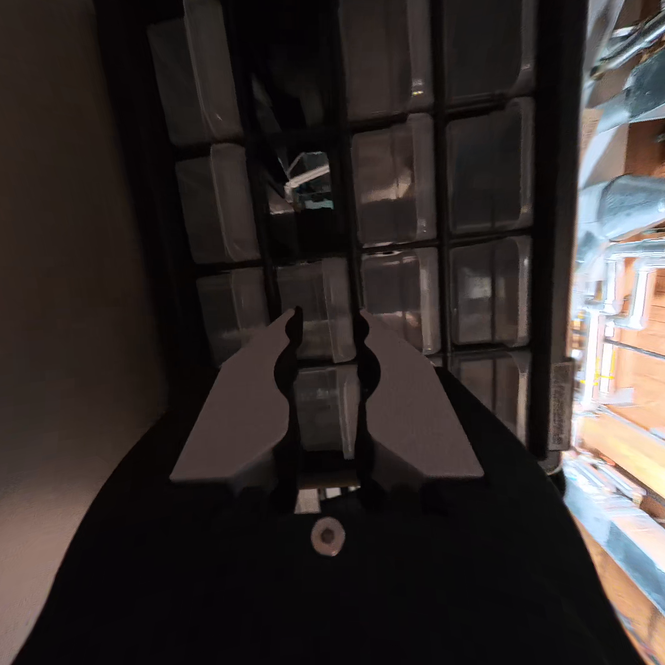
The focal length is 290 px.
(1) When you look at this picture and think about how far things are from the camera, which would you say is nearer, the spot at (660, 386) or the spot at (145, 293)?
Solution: The spot at (145, 293)
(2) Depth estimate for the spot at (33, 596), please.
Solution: 0.088 meters
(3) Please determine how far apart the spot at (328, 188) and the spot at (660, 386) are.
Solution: 3.773 meters
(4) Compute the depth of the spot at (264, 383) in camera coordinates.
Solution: 0.088 meters
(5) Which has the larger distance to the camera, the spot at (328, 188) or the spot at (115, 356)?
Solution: The spot at (328, 188)
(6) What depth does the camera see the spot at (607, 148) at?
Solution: 2.354 meters
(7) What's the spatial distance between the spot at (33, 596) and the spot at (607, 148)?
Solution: 3.588 meters
